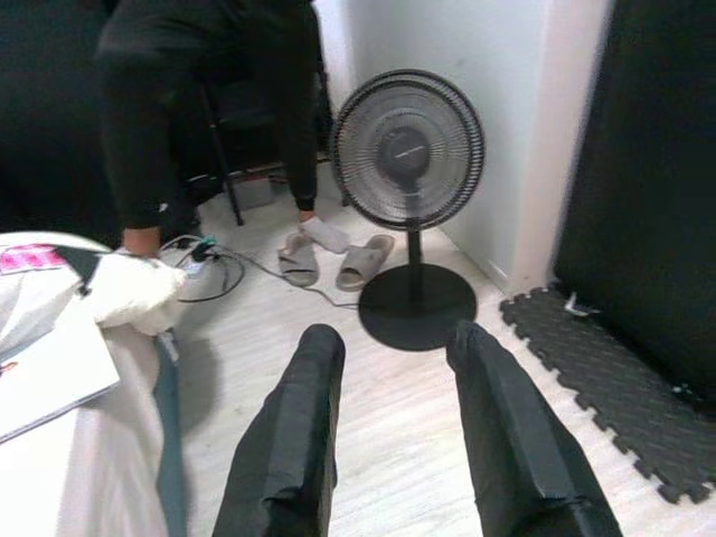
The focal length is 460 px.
- What depth does the camera see the point at [582, 380] at (meters)? Number only.
= 1.027
- Okay, the point at [74, 342] versus the point at [476, 102]: which one's closer to the camera?
= point at [74, 342]
- what is the distance from camera to the point at [327, 279] minus the distance to the point at [33, 354]
(Unit: meters) Number only.
= 0.743
